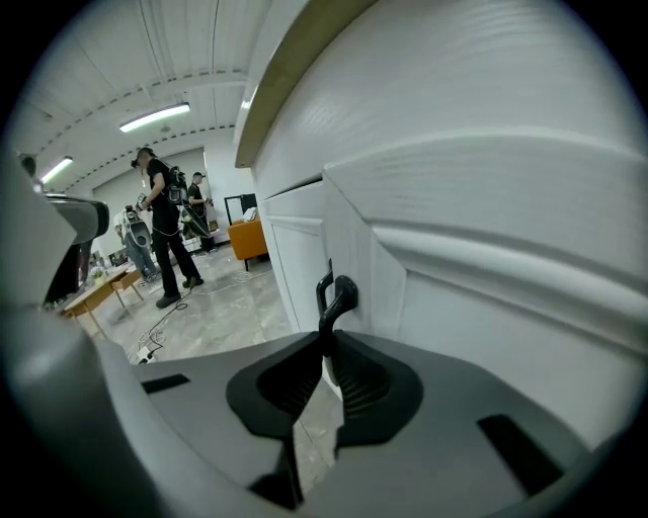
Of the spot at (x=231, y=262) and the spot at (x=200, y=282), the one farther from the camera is the spot at (x=231, y=262).
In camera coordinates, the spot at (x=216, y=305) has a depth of 1.119 m.
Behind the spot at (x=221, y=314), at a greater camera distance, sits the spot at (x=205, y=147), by 1.665 m.
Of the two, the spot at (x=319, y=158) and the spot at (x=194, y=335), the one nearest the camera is the spot at (x=319, y=158).
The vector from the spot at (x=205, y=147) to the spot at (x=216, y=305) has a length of 4.023 m.
